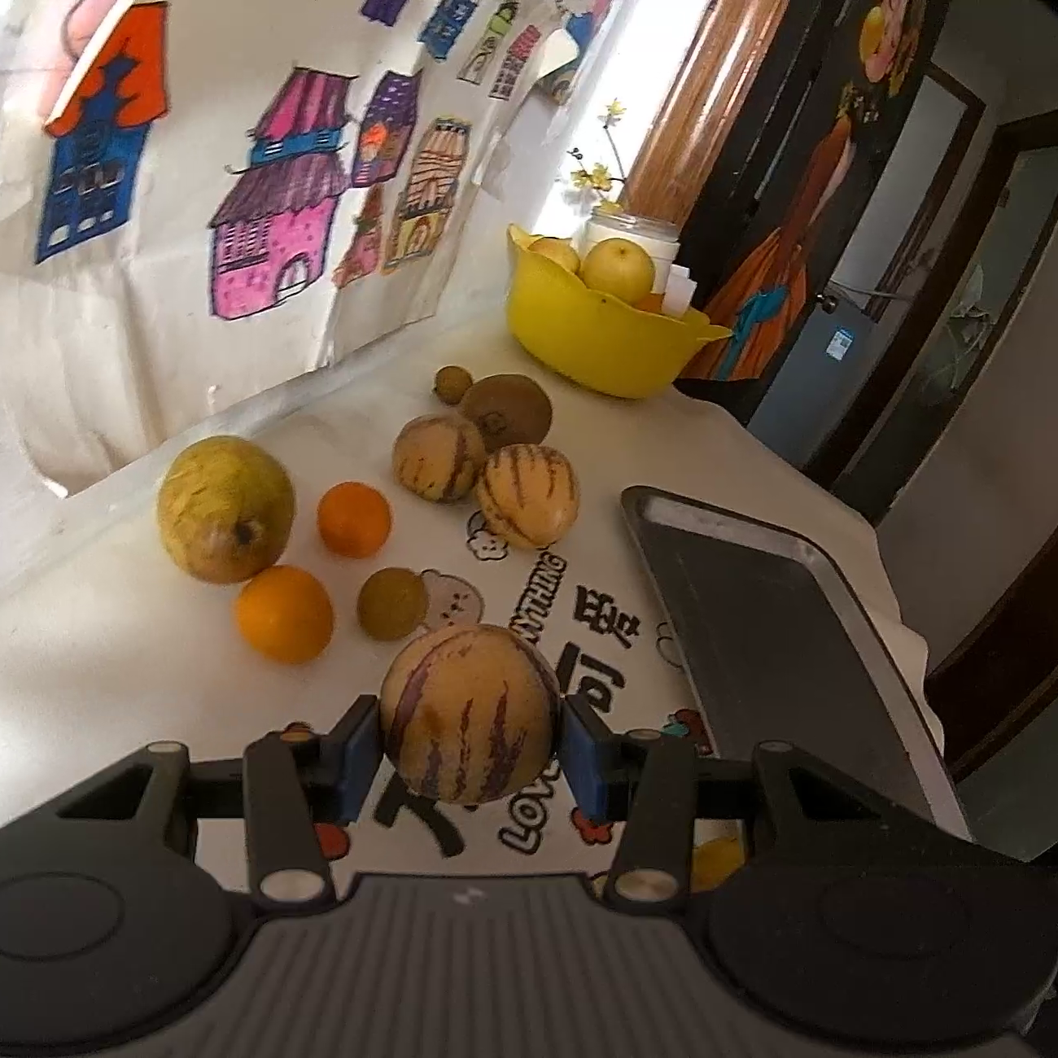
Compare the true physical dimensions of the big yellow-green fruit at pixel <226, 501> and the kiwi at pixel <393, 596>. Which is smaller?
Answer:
kiwi
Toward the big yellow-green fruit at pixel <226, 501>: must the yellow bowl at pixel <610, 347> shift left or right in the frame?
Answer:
left
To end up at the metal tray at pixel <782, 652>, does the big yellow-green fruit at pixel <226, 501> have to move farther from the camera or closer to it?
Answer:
farther
